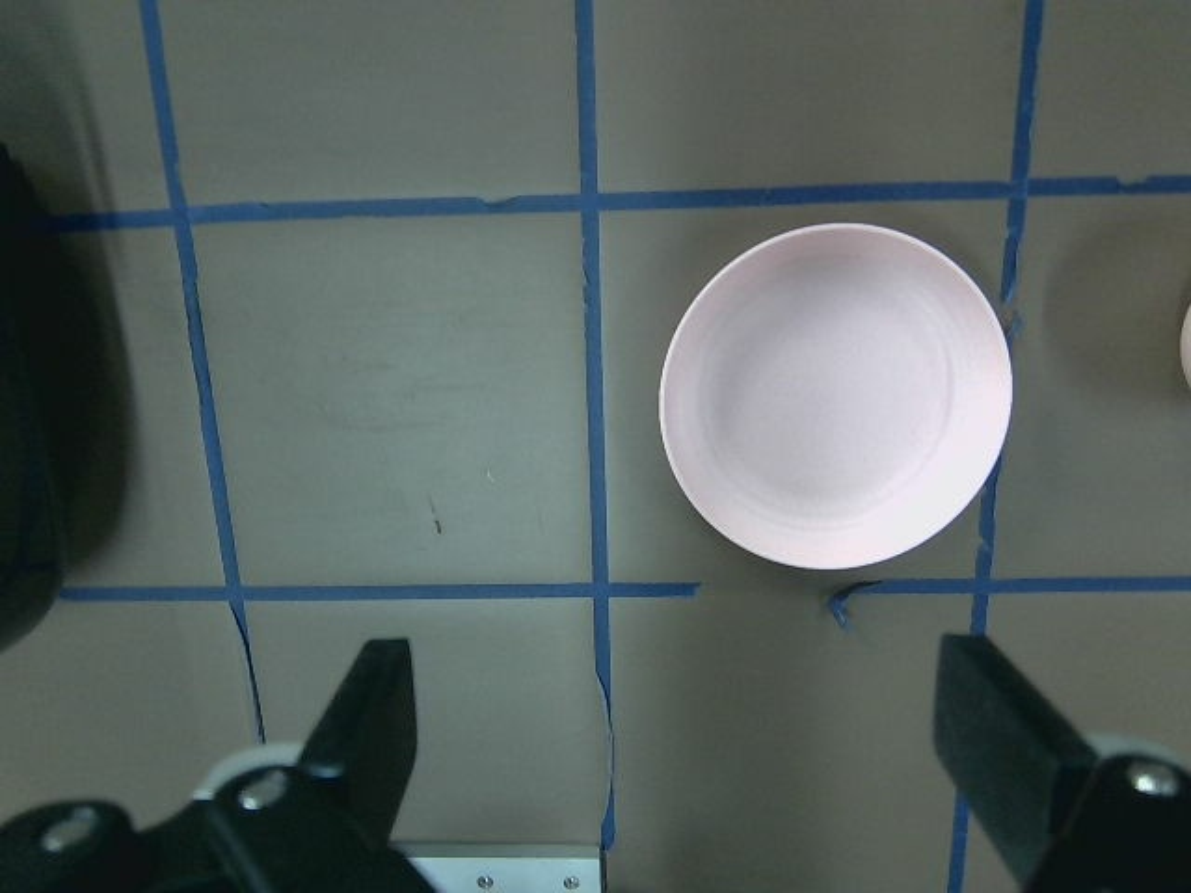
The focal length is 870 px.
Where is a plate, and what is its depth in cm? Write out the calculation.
Pixel: (832, 404)
Endpoints: (675, 476), (995, 316)
Size in the image = √((995 − 675)² + (476 − 316)²) = 358 px
Actual size ≈ 19.5 cm
Depth = focal length × actual size ÷ size in the image = 870 × 19.5 ÷ 358 = 47.4 cm
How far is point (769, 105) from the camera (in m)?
0.476
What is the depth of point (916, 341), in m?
0.499
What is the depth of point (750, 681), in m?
0.564
